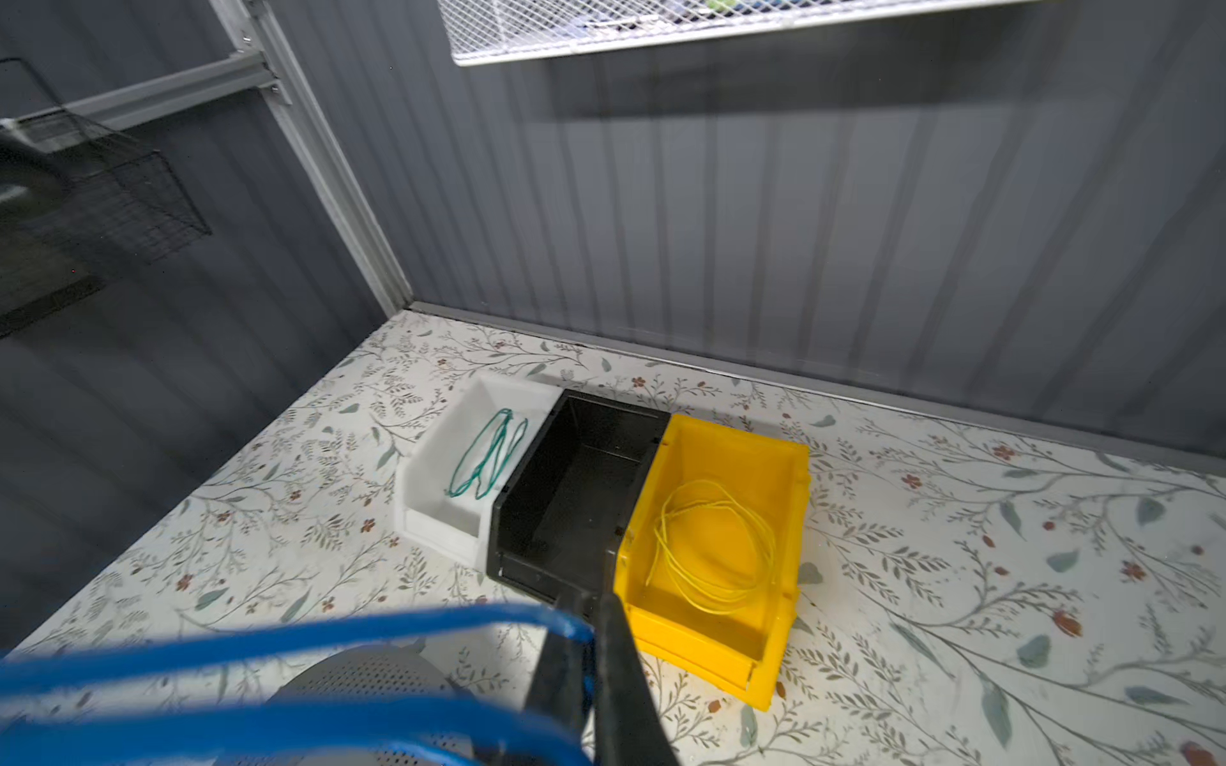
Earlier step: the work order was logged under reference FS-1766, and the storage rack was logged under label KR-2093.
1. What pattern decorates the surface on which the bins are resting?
A floral and leaf pattern
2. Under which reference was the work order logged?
FS-1766
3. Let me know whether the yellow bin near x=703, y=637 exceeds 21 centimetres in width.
no
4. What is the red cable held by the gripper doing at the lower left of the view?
The held cable is blue, not red.
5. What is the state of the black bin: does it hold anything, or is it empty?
The black bin is empty.
